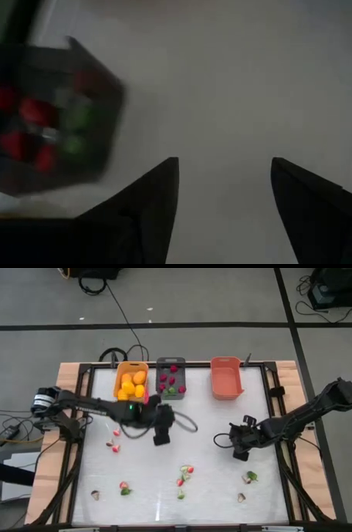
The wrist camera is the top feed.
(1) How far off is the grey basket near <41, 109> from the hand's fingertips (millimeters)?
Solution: 272
